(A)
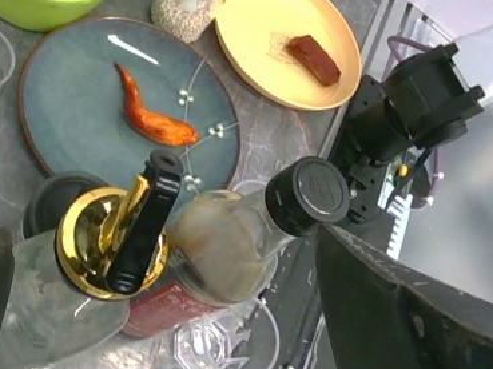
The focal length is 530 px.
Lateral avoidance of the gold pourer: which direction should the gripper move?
Right.
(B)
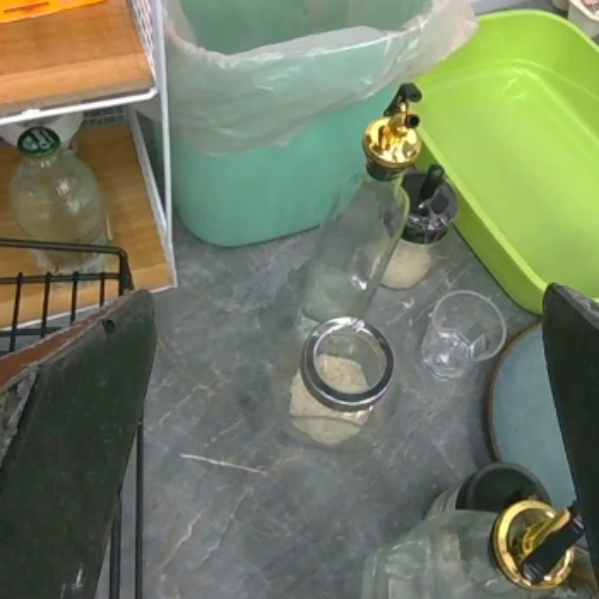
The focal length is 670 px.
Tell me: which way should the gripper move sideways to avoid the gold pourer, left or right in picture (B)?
Left.
